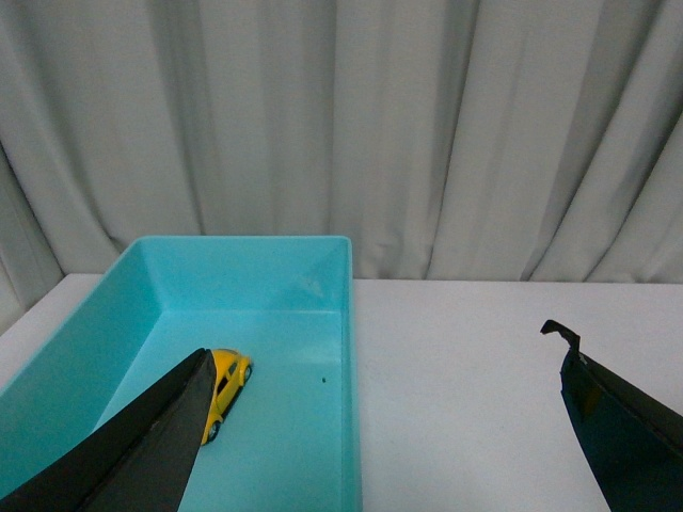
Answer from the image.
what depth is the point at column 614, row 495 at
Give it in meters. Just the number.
0.083
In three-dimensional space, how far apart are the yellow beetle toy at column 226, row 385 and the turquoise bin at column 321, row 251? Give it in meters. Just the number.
0.166
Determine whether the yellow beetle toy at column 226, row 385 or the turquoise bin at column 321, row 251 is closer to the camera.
yellow beetle toy
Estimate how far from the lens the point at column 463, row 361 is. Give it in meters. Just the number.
0.453
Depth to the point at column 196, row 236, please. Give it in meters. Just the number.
0.482
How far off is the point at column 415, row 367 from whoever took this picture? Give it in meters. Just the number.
0.443
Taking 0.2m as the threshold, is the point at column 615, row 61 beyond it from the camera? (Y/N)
Y
